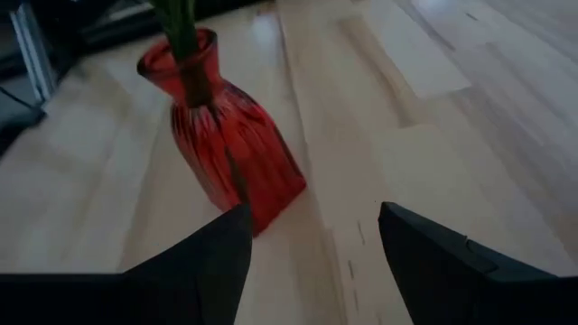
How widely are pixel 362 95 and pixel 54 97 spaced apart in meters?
0.406

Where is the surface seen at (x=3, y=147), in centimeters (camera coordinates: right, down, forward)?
(-33.2, -1.9, 33.6)

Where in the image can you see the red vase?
[227, 145]

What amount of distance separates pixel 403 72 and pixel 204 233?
231 mm

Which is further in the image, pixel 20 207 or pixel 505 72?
pixel 20 207

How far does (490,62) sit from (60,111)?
463 millimetres

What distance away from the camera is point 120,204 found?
0.753 feet

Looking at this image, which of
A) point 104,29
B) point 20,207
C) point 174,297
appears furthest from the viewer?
point 104,29

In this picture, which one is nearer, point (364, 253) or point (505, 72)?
point (364, 253)

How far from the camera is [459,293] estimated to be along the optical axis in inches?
2.54

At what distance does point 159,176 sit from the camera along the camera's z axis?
9.45 inches

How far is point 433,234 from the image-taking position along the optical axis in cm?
7.8

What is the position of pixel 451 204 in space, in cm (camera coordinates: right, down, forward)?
(9.0, 2.3, 16.6)

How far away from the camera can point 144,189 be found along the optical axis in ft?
0.767

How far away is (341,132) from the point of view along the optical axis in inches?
8.76

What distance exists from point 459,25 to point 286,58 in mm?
169

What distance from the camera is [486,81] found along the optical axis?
221 millimetres

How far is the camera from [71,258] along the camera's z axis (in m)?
0.206
